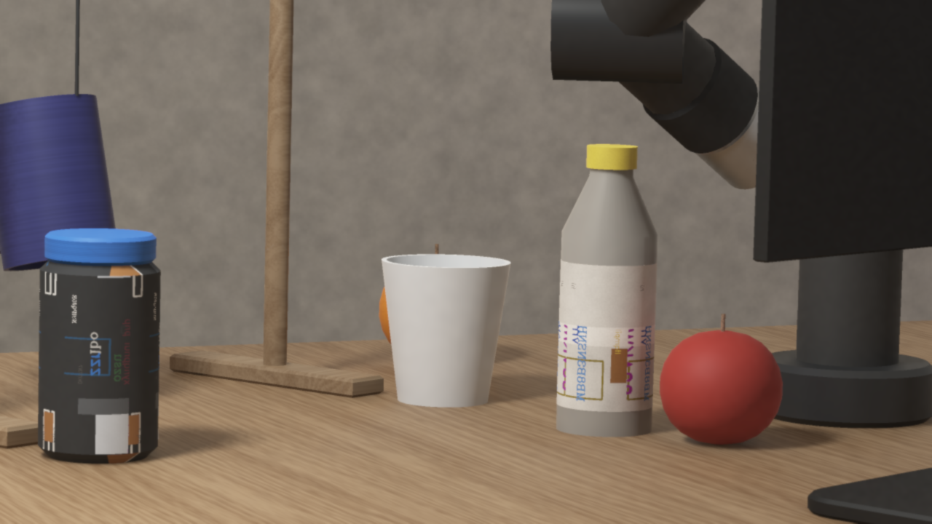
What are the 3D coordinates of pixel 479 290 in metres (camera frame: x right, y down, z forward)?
(0.008, 0.018, 1.944)

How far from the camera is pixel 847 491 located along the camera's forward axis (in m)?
1.631

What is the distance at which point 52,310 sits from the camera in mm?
1711

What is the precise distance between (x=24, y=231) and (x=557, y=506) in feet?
1.383

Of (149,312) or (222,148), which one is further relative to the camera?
(222,148)

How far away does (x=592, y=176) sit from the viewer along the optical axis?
1861 millimetres

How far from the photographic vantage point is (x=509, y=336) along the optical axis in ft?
7.580

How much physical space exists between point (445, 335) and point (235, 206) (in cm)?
318.5

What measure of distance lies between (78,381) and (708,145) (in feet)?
2.222

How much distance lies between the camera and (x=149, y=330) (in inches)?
67.73

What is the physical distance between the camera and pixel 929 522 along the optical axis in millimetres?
1564

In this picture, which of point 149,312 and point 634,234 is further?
point 634,234

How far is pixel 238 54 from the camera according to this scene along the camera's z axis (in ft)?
16.669

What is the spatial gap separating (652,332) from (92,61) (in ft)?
10.679

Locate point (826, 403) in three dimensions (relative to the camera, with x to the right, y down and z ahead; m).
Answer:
(0.218, 0.086, 1.910)

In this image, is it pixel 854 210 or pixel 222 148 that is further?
pixel 222 148

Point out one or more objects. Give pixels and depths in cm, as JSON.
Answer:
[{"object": "bottle", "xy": [607, 303], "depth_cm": 184.6}]

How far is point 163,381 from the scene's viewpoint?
6.676 ft
